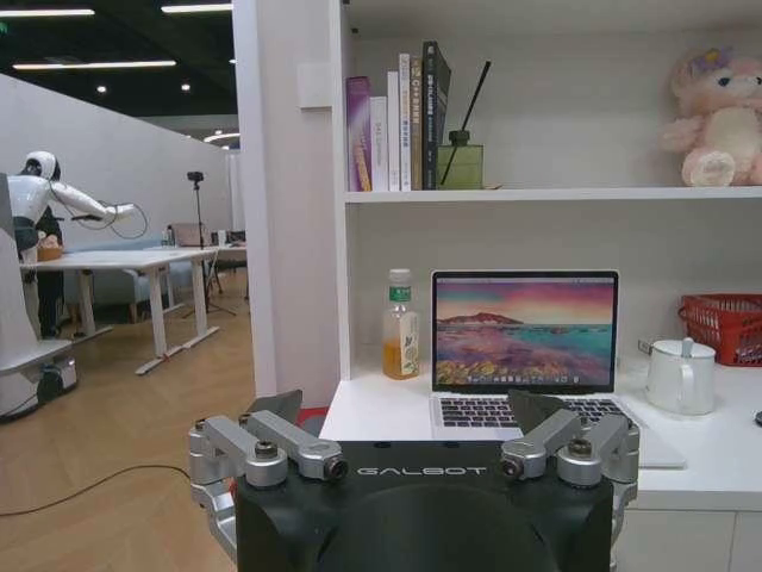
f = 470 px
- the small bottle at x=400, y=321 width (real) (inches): 2.5
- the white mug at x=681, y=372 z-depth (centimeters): 70.1
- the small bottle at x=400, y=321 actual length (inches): 8.0
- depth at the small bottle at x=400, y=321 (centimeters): 85.3
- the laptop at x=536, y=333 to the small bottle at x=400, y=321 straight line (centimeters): 23.6
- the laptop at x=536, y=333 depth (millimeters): 764
